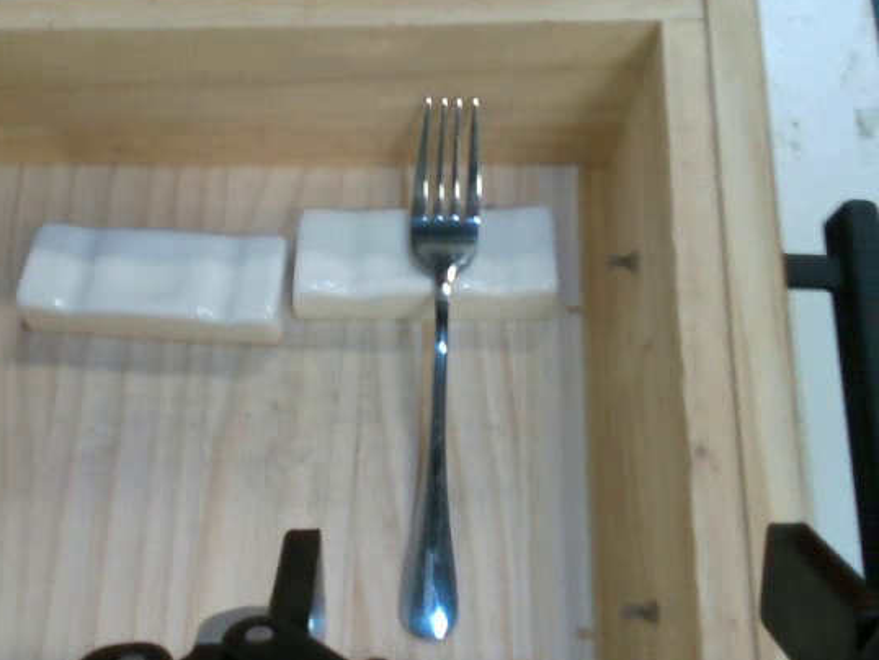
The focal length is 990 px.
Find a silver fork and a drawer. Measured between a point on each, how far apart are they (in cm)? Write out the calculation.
Silver fork: pixel (441, 236), depth ≈ 38.1 cm
Drawer: pixel (53, 497), depth ≈ 38.6 cm
Difference across the image ≈ 18.2 cm
Depth difference = 38.6 - 38.1 = 0.5 cm
Distance = sqrt(difference across the image^2 + depth difference^2) = sqrt(18.2^2 + 0.5^2) = 18.2 cm
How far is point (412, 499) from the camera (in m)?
0.38
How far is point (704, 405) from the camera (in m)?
0.29
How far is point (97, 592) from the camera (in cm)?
37.3
